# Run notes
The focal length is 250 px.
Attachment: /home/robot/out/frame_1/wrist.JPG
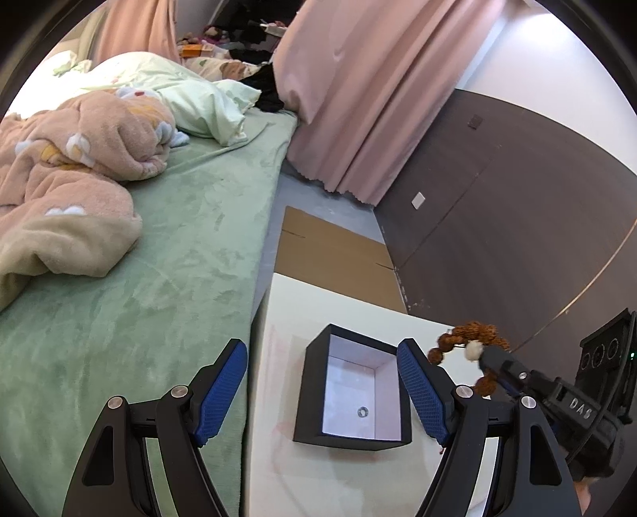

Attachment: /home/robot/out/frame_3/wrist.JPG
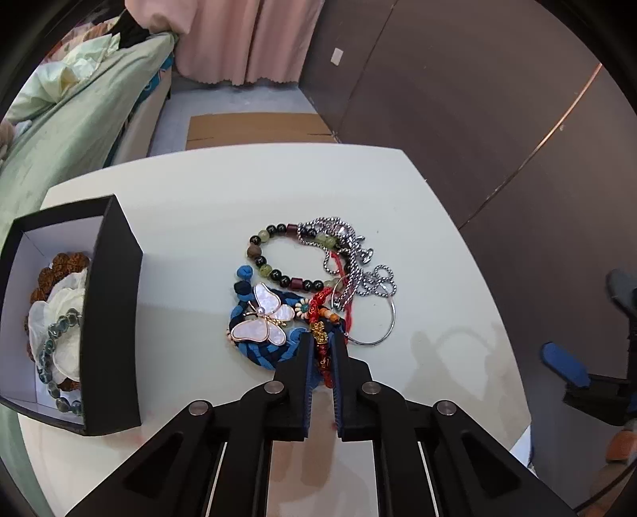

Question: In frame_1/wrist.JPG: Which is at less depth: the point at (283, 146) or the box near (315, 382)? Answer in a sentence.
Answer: Comparing the point at (283, 146) and the box near (315, 382), the smaller distance from the camera belongs to the box near (315, 382).

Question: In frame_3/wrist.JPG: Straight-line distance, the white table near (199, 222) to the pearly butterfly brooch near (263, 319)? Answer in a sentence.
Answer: From the white table near (199, 222) to the pearly butterfly brooch near (263, 319) it is 9.0 cm.

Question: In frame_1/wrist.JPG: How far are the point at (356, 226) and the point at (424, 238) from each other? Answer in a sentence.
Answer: The vector from the point at (356, 226) to the point at (424, 238) has a length of 47.8 cm.

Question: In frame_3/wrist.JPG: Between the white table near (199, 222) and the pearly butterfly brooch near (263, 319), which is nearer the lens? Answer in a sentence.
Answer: When the pearly butterfly brooch near (263, 319) and the white table near (199, 222) are compared by distance to the camera, the closer is the pearly butterfly brooch.

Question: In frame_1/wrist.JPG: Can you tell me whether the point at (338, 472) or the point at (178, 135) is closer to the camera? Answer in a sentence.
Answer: Measured from the camera, the closer of the point at (338, 472) and the point at (178, 135) is the point at (338, 472).

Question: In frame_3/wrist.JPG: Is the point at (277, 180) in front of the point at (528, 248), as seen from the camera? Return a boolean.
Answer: true

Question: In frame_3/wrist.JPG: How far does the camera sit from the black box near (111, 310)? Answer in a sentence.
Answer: The camera depth at the black box near (111, 310) is 8.7 cm.

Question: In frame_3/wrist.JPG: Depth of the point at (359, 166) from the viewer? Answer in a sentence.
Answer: The camera is separated from the point at (359, 166) by 23.9 cm.

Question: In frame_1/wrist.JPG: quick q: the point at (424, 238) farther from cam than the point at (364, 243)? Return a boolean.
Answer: false

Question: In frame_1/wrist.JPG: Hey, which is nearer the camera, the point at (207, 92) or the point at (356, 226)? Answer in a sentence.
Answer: Between the point at (207, 92) and the point at (356, 226), the lens is nearest to the point at (207, 92).

